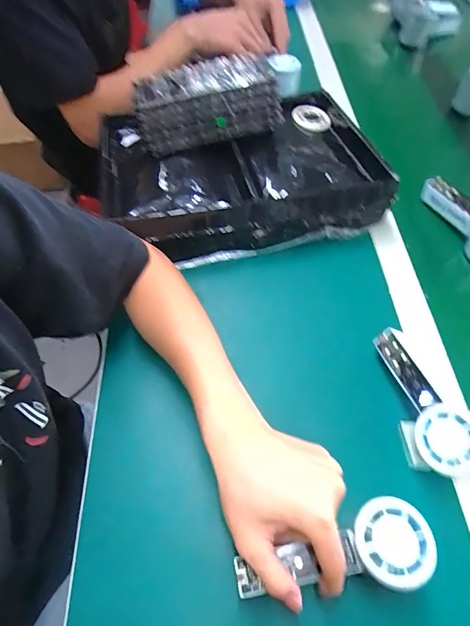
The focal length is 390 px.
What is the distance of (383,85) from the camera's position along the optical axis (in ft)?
3.111

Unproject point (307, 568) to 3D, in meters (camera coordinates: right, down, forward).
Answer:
(0.057, 0.200, 0.303)

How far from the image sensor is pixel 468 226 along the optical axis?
0.522m

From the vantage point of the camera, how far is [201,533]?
38.0 centimetres

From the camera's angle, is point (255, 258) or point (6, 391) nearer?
point (6, 391)

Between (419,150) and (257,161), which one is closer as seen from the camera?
(257,161)

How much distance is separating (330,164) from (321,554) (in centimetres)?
47.5

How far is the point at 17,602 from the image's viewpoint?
340 mm

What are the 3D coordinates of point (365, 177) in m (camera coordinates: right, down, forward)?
(0.176, -0.182, 0.521)

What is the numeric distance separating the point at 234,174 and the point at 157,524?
44.3 cm

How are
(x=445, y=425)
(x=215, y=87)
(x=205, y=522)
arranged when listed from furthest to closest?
1. (x=215, y=87)
2. (x=205, y=522)
3. (x=445, y=425)

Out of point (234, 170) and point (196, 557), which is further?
point (234, 170)

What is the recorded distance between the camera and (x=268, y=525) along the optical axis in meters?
0.282

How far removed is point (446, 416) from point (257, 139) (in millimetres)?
427

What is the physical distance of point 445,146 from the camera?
0.808 m

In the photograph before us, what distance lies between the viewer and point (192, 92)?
0.507m

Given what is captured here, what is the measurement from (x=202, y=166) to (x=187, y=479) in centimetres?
40.5

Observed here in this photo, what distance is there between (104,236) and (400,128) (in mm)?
838

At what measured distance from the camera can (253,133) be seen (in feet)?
1.814

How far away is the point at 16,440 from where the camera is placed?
325mm

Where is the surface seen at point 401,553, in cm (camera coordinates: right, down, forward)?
(12.4, 17.9, 28.9)

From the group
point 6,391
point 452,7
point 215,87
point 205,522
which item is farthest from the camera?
point 452,7

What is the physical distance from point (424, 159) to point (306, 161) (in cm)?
50.2
